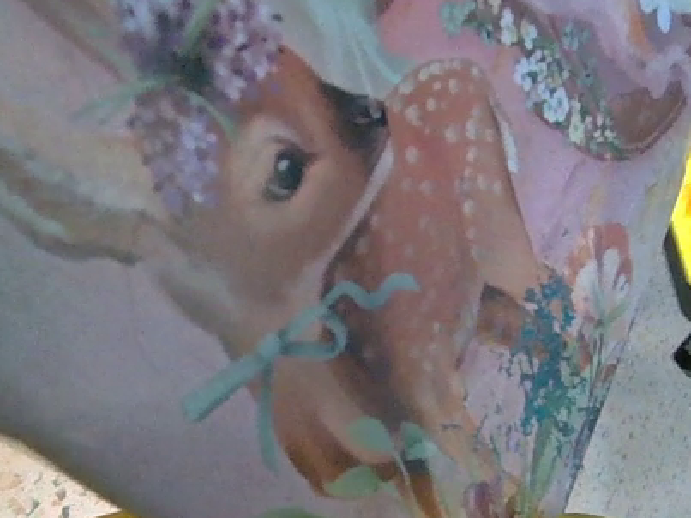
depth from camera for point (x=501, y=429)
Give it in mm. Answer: 85 millimetres
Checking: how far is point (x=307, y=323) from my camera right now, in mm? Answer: 65 millimetres
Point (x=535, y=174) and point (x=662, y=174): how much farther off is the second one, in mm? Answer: 23 millimetres
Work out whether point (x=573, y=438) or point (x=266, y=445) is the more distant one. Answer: point (x=573, y=438)
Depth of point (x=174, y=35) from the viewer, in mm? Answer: 55 millimetres
